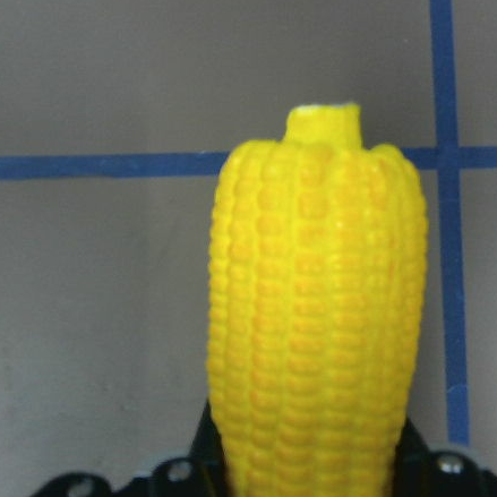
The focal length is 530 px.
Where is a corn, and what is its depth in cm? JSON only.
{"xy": [317, 268], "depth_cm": 11.1}
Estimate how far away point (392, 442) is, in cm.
12.5
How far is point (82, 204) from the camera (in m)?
0.215
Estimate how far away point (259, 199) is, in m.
0.116
